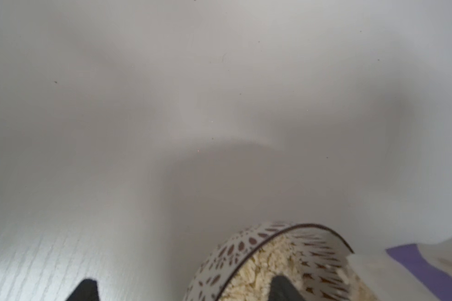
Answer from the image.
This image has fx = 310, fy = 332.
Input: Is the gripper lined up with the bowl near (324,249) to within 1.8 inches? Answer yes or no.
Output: no
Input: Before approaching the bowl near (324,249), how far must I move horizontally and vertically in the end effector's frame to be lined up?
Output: You'd move 7 centimeters to the right and 5 centimeters down.
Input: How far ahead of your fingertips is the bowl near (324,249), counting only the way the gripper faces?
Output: The bowl near (324,249) is 5 centimeters ahead.
